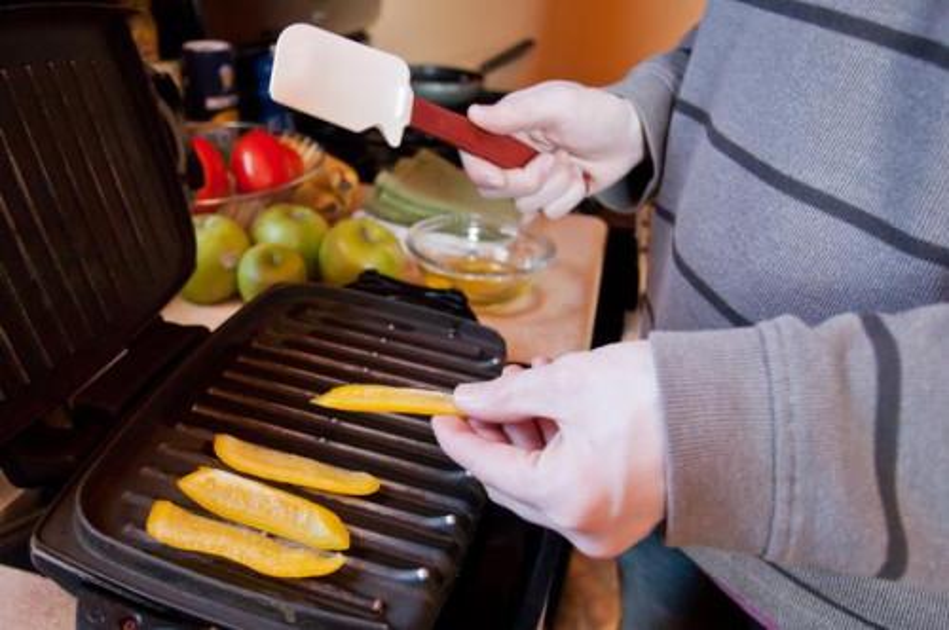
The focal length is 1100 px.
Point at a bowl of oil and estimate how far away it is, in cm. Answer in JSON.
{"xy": [479, 255], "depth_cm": 100.7}
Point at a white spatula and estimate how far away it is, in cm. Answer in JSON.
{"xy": [372, 95], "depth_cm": 66.5}
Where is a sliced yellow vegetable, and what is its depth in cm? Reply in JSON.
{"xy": [236, 543], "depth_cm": 58.8}
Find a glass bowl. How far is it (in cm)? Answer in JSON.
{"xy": [285, 192], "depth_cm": 104.3}
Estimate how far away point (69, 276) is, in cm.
66.4
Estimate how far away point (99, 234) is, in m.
0.690
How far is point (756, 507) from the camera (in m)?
0.516
